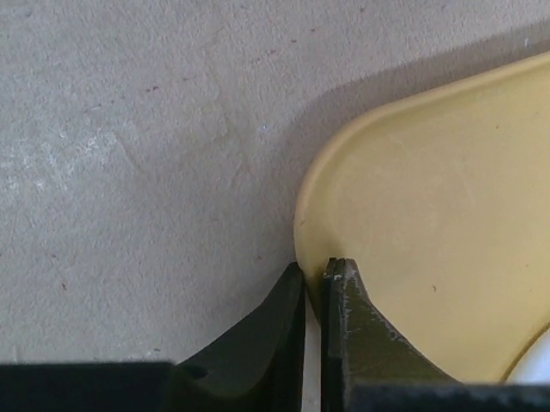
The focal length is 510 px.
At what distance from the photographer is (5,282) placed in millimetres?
144

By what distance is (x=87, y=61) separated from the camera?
133mm

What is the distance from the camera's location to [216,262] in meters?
0.149

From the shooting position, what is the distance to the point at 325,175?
145 mm

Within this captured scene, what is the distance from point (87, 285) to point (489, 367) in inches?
5.11

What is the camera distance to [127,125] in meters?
0.137

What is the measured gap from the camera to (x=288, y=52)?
0.137 meters

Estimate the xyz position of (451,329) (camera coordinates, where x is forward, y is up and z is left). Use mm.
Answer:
(163, -41, -58)

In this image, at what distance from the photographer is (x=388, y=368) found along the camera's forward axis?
0.079 metres

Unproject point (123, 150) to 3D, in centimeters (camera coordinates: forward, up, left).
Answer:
(13.9, 1.5, 3.8)

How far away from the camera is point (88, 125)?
0.136m

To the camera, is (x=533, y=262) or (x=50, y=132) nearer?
(x=50, y=132)

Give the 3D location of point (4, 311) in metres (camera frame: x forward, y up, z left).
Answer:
(0.146, -0.027, 0.070)

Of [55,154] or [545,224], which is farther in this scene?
[545,224]

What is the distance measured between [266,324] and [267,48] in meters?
0.074

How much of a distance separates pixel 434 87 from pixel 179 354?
107mm

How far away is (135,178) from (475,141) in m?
0.098

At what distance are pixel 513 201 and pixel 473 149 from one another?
0.92 inches

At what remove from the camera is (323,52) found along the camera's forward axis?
13.8 cm

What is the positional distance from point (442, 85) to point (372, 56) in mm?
23
